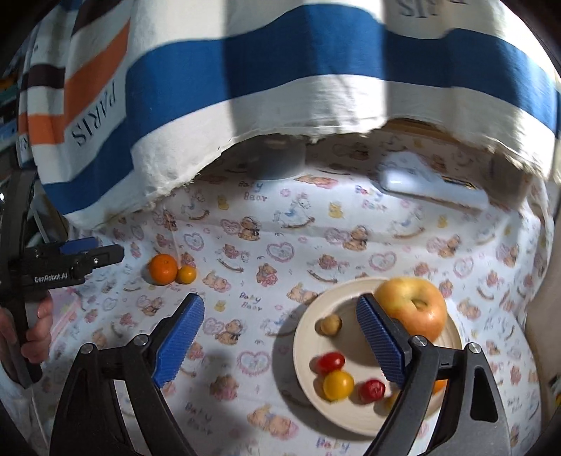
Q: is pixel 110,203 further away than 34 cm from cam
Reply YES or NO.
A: NO
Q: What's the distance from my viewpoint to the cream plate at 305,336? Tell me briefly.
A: 21.0 cm, roughly.
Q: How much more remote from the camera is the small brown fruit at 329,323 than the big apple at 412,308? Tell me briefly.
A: Estimated 6.1 cm.
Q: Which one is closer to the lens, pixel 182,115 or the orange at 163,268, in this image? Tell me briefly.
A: Closer: pixel 182,115
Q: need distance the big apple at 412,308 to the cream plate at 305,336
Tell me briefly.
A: About 11.3 cm apart.
